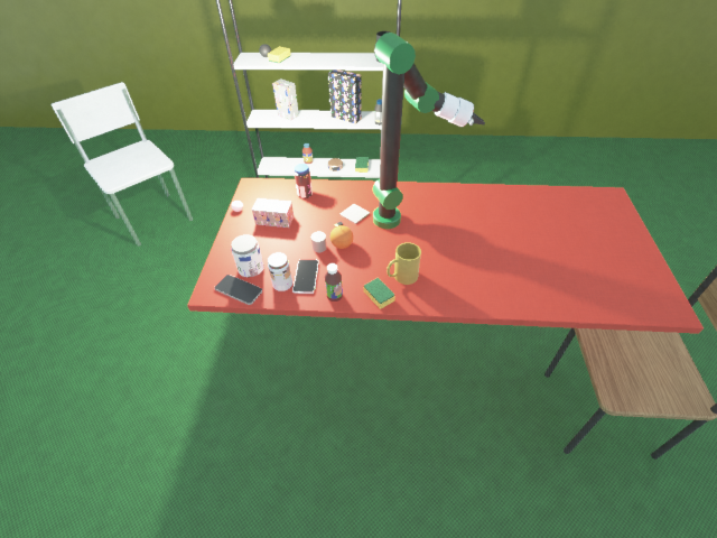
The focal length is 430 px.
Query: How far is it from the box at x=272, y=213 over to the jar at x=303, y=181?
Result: 0.6 feet.
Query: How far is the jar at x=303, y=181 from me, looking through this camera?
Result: 5.4 feet.
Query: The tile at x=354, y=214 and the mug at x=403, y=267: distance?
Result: 1.3 feet.
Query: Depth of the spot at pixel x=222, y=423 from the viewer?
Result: 6.8 feet.
